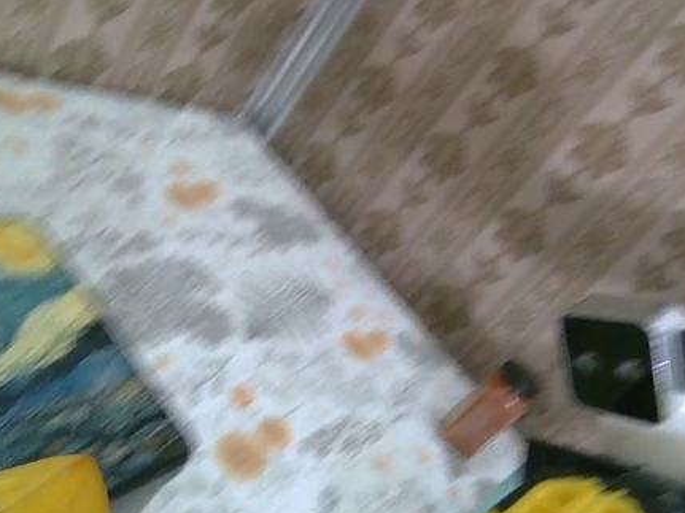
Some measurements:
What's the approach distance from the fingertips to the Starry Night painted box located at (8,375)? Roughly is fine. 16 cm
Please say if the Starry Night painted box is on the left or right of the tool. left
